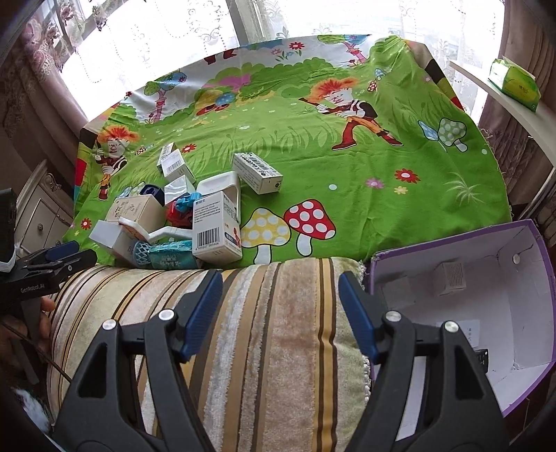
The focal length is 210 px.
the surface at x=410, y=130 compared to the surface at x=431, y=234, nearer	surface at x=431, y=234
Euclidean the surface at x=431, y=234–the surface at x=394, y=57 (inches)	15.0
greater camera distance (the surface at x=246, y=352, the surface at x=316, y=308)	surface at x=316, y=308
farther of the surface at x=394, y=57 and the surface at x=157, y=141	surface at x=157, y=141
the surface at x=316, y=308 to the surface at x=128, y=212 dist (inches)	10.6
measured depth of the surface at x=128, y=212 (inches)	9.6
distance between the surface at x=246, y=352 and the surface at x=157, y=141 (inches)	21.9
